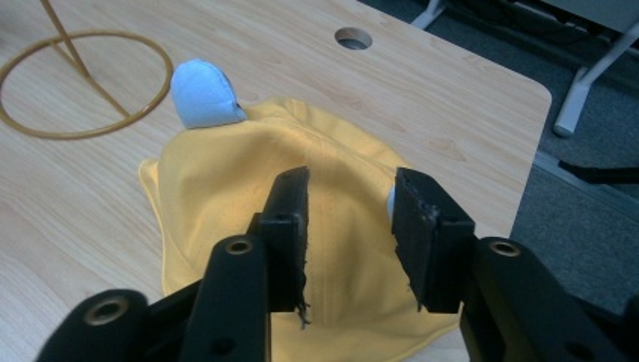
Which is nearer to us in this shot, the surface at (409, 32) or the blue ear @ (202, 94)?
The blue ear @ (202, 94).
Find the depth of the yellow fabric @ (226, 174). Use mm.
About 141 millimeters.
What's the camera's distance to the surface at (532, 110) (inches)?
About 15.3 inches.
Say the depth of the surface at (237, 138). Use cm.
About 13.2 centimeters.
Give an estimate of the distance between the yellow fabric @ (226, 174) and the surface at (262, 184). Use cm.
About 1.7 centimeters.
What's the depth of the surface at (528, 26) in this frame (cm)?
About 169.0 centimeters.
